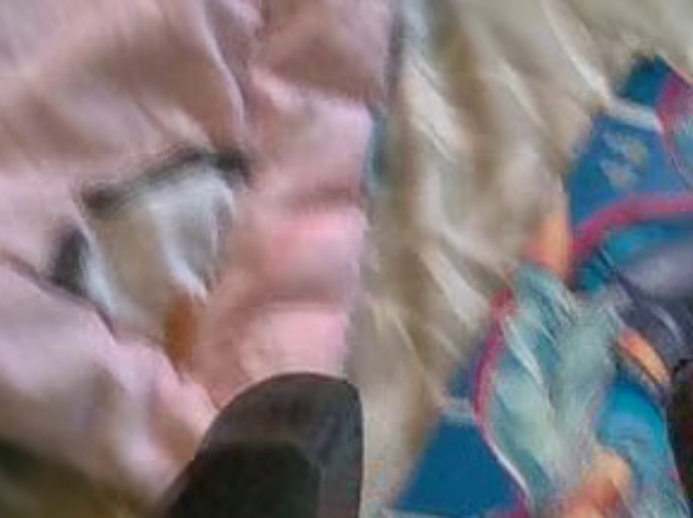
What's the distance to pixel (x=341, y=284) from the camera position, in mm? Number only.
301

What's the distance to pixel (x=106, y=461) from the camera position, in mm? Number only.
278

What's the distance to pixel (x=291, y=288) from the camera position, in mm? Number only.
298

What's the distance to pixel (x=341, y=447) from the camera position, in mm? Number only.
89

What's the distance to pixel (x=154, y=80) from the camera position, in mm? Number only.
306

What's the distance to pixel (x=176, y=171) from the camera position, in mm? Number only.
304

